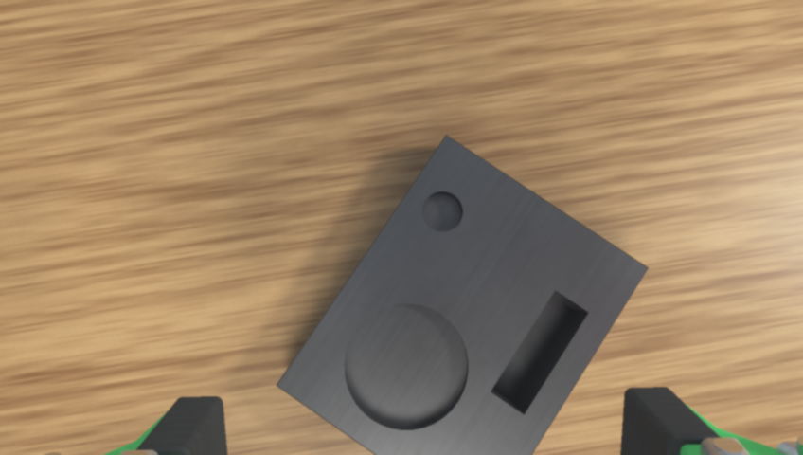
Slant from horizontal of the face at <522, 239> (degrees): 0°
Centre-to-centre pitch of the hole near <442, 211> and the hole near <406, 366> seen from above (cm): 5.4 centimetres
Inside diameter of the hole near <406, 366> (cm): 4.2 centimetres
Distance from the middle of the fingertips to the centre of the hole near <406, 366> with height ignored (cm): 0.8 centimetres
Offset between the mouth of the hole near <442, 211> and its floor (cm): 0.6 centimetres
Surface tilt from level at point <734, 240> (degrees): 0°
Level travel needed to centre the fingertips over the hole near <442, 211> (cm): 6.1 centimetres
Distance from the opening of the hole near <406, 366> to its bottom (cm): 0.4 centimetres
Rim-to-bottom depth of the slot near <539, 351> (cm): 1.6 centimetres
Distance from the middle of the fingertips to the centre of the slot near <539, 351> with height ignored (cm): 4.4 centimetres
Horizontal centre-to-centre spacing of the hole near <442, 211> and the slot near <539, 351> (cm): 5.8 centimetres
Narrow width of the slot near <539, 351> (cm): 1.4 centimetres
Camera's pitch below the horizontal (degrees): 85°
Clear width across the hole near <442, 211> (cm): 1.4 centimetres
